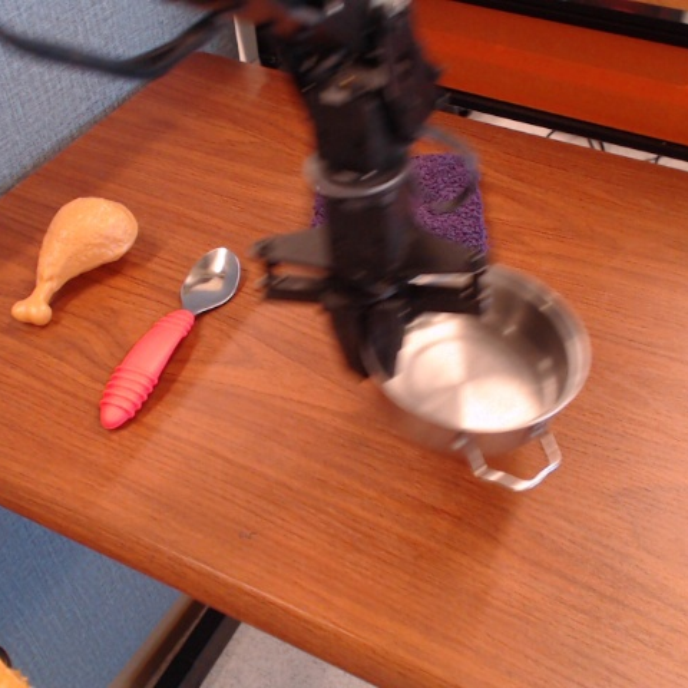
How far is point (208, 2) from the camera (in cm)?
21.7
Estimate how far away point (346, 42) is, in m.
0.278
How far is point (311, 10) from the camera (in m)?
0.248
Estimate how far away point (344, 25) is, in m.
0.264
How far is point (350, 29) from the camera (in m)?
0.268
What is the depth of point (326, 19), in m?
0.253
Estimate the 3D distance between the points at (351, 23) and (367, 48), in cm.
1.6
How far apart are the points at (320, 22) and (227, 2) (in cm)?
3.8
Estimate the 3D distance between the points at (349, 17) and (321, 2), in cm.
1.3
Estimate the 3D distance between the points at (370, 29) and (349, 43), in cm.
0.8
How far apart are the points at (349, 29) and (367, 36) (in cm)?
1.4
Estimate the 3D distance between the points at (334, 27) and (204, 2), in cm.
5.2
